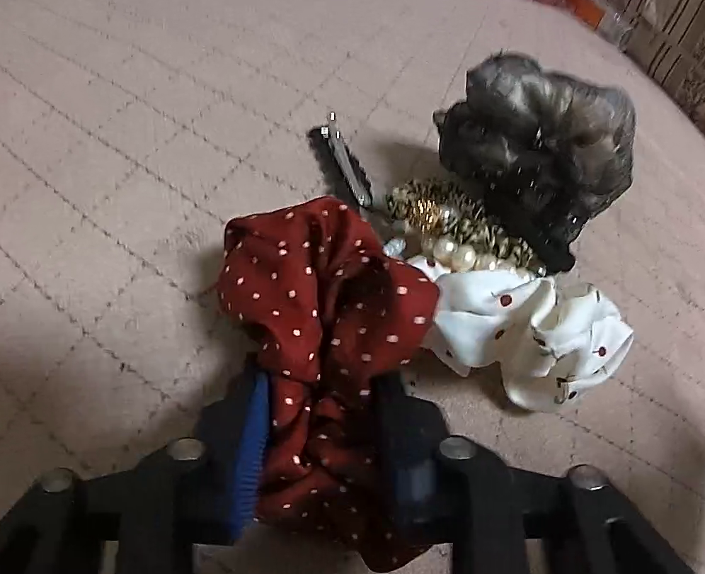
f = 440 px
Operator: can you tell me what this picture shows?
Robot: a black gripper is around a red dotted scrunchie on a pale pink quilted surface, with a white scrunchie, a dark sheer hair accessory, a beaded piece and a small clip nearby.
Operator: The spot at pixel x=660, y=273 — depth? Tell me briefly.
Robot: Looks like 23.6 cm.
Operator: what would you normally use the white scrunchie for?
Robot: tying back hair
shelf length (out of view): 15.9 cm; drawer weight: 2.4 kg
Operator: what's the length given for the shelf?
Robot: 15.9 cm
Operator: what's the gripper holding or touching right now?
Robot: it has a dark red scrunchie with white dots between its jaws.
